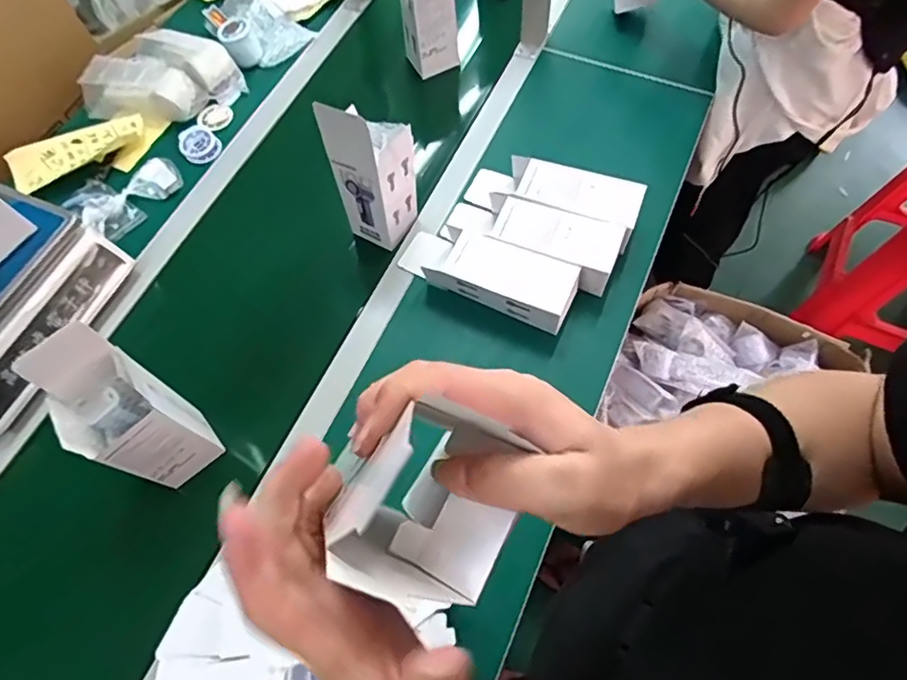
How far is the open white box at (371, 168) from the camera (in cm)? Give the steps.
Edge pixels: (352, 104), (395, 248)
Real size ~ 19.5 cm
Size in the image = sqrt((395 - 352)**2 + (248 - 104)**2) = 150 px
Focal length ~ 570 px
Depth = focal length * real size / size in the image = 570 * 19.5 / 150 = 74.1 cm
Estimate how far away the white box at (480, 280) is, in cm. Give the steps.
Edge pixels: (412, 240), (571, 304)
Real size ~ 23.2 cm
Size in the image = sqrt((571 - 412)**2 + (304 - 240)**2) = 171 px
Depth = focal length * real size / size in the image = 570 * 23.2 / 171 = 77.3 cm
